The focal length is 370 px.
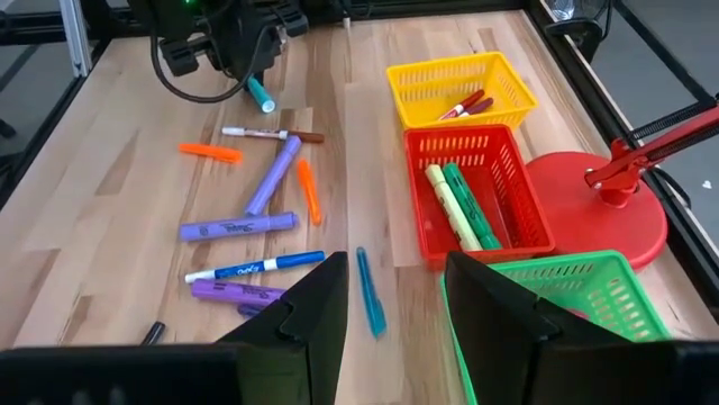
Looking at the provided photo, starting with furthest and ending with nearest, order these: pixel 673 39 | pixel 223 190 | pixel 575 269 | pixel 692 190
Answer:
pixel 673 39, pixel 692 190, pixel 223 190, pixel 575 269

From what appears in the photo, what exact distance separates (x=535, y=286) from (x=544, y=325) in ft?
0.942

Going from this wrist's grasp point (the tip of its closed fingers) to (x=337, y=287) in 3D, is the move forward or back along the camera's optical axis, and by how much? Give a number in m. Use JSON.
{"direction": "back", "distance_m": 0.027}

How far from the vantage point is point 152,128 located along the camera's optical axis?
49.0cm

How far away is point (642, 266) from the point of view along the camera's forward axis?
1.067ft

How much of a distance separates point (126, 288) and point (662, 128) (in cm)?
51.0

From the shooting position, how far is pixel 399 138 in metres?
0.461

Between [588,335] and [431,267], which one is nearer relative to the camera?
[588,335]

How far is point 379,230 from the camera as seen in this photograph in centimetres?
38.4

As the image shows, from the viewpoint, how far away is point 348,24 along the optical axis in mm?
616

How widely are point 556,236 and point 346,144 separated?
25.9 cm

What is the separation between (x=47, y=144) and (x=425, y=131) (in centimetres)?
49.9

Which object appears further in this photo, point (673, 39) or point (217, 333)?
point (673, 39)

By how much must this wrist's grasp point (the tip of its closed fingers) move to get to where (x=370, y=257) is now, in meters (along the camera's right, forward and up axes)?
(-0.007, 0.257, -0.037)

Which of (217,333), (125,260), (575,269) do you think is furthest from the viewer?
(125,260)

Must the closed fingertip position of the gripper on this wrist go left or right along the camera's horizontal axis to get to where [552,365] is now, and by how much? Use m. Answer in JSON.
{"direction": "right", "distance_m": 0.018}

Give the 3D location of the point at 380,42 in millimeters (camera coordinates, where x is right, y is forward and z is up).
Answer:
(22, 591, 260)

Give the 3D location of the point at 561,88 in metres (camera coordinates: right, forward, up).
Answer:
(0.273, 0.505, 0.159)

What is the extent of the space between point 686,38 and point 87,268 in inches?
111.25

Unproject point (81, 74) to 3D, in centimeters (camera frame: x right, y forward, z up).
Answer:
(-45.5, 57.0, 20.2)

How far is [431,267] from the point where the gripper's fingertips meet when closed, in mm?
237

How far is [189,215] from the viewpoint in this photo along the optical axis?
1.327 feet

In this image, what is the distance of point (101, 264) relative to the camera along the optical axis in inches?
14.64

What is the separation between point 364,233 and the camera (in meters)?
0.382

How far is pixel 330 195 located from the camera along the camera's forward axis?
413 mm

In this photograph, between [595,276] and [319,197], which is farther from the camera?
[319,197]

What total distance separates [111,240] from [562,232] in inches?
18.31
